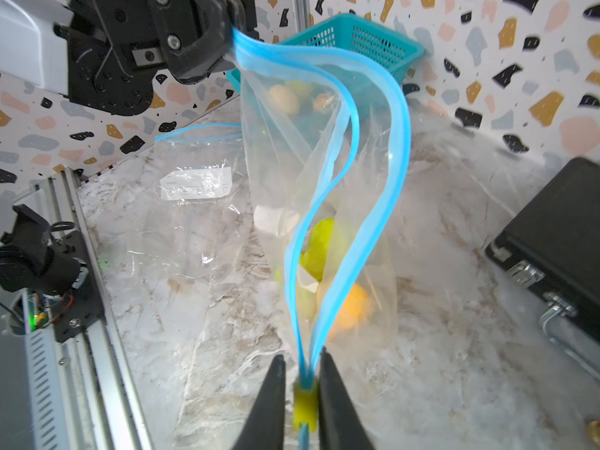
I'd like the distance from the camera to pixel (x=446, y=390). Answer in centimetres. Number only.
30.6
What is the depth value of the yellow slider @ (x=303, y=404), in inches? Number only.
3.4
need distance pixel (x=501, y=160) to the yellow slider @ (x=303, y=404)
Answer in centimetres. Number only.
56.3
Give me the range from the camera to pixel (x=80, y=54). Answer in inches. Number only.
8.2
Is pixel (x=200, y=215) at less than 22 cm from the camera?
no
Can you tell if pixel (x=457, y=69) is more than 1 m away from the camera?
no
